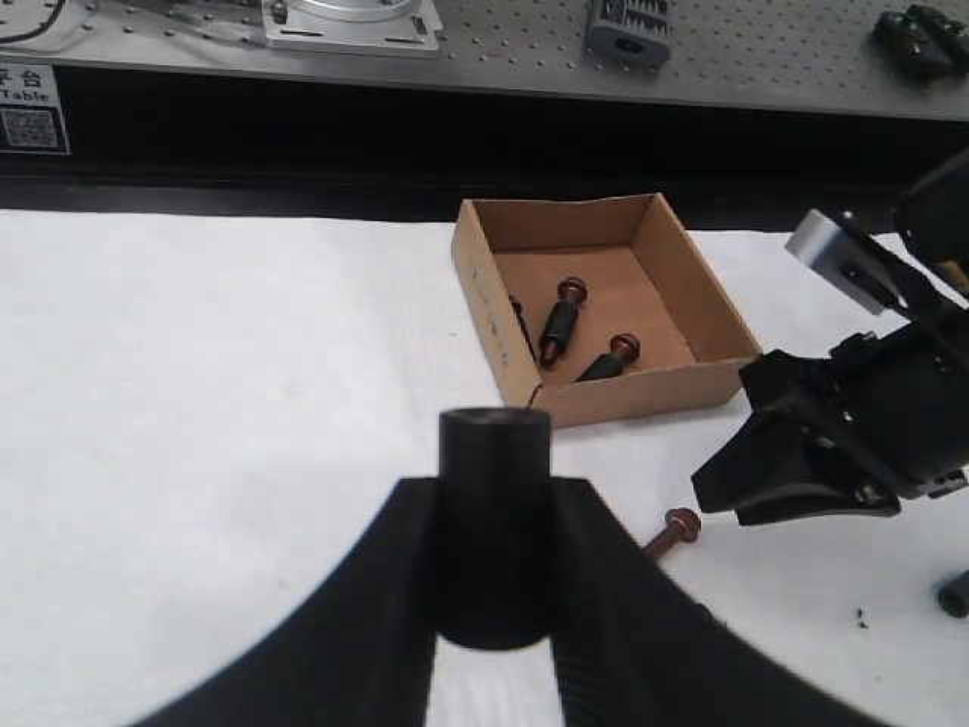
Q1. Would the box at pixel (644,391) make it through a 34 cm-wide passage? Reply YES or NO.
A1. YES

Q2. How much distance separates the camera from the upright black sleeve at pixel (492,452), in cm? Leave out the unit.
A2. 10.7

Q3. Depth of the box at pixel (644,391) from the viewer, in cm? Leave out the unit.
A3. 42.8

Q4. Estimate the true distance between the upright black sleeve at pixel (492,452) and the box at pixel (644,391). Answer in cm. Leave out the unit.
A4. 33.3

